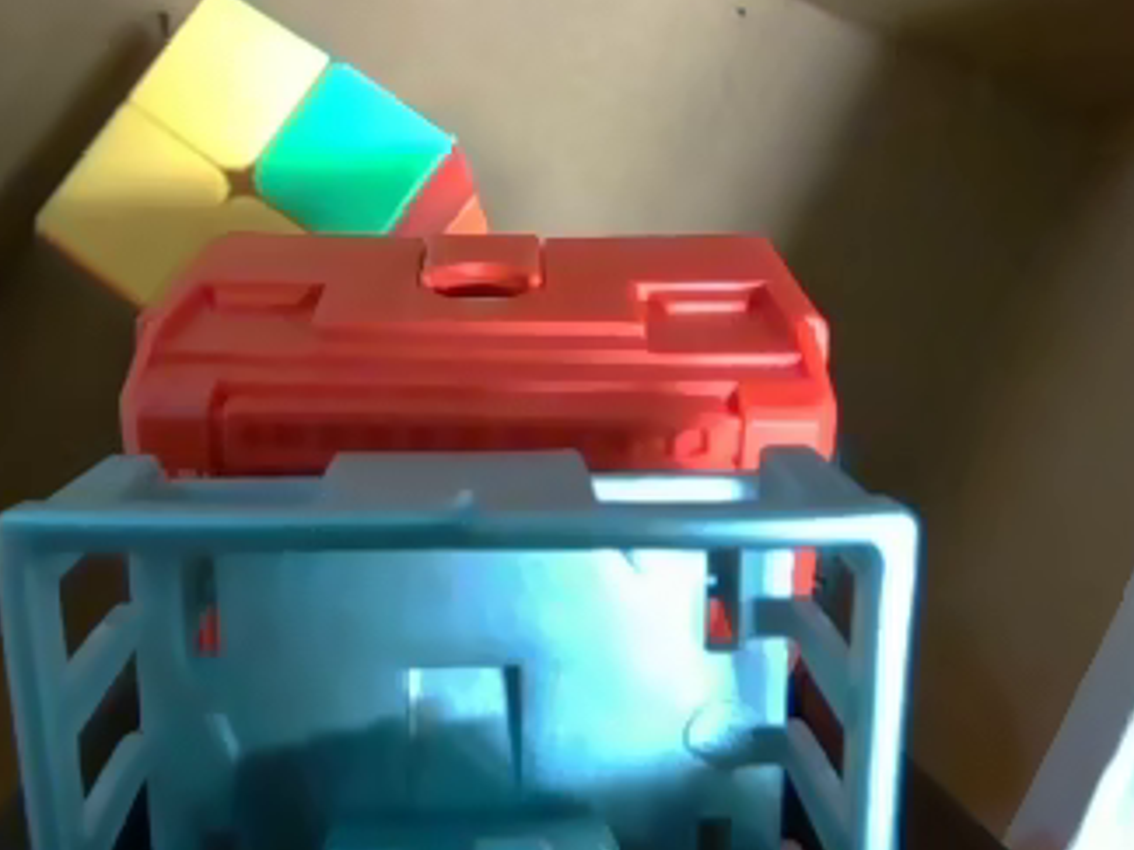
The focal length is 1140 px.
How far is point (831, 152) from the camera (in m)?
0.218
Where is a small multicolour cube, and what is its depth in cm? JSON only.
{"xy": [264, 148], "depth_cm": 17.6}
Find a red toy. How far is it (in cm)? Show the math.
Pixel: (481, 355)
Endpoints: (134, 355), (826, 349)
Span in pixels = √((826 − 134)² + (355 − 349)²) = 692 px
Actual span ≈ 4.9 cm
Distance from the camera = focal length × actual span ÷ span in pixels = 1140 × 4.9 ÷ 692 = 8.1 cm
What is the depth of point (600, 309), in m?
0.083
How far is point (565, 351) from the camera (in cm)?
7.9
